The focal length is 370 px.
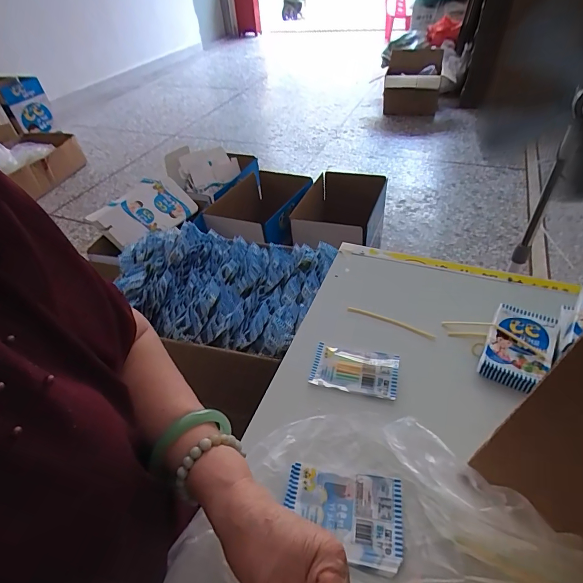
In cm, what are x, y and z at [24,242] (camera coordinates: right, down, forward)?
(-16.8, -3.1, 23.5)

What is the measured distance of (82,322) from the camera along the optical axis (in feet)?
0.915

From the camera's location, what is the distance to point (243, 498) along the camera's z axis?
270mm

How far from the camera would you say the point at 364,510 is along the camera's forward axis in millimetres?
348

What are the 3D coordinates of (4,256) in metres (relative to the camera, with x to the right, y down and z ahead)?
(-0.171, -0.021, 0.223)

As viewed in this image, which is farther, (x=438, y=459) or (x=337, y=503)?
(x=337, y=503)

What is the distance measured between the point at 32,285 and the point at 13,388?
68mm

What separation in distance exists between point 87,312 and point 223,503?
0.176 metres

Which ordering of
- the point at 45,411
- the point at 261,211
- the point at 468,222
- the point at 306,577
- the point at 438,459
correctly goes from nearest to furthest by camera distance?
the point at 45,411
the point at 306,577
the point at 438,459
the point at 261,211
the point at 468,222

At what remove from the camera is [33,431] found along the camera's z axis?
0.204 meters

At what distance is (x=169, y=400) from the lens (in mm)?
334

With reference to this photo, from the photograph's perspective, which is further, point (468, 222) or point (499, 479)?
point (468, 222)

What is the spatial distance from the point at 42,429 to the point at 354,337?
1.316 ft

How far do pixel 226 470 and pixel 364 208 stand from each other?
1039 millimetres

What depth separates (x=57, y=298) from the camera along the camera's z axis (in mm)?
259

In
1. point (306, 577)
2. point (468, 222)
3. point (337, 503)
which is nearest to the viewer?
point (306, 577)

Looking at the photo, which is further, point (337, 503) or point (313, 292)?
point (313, 292)

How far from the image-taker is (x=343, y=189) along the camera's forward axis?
4.098ft

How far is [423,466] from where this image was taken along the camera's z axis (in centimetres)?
31.9

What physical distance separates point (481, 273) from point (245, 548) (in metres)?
0.505

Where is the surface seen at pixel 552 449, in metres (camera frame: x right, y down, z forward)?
(0.172, 0.104, 0.246)

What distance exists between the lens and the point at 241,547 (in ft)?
0.821

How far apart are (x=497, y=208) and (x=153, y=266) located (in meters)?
1.731
